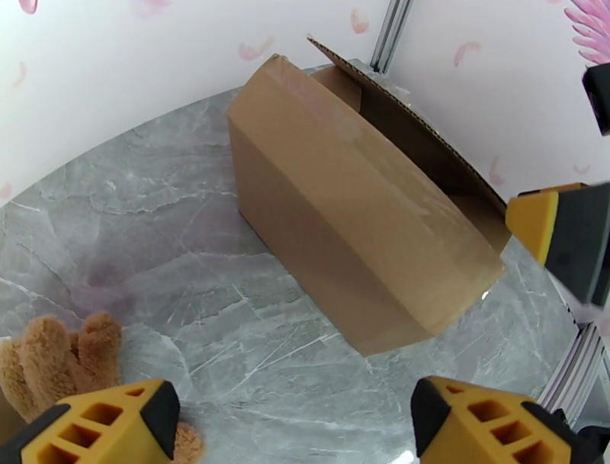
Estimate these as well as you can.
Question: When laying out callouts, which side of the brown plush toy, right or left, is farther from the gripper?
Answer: left

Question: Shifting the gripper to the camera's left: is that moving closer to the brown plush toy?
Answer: yes

